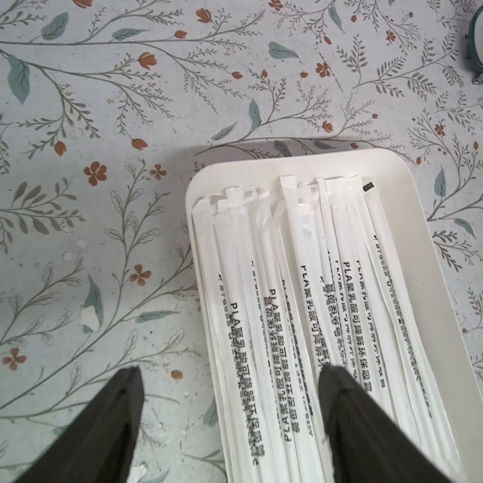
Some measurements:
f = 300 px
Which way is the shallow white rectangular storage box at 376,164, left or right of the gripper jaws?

My answer: right.

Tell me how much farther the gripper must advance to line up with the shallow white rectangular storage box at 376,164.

Roughly 0.174 meters.

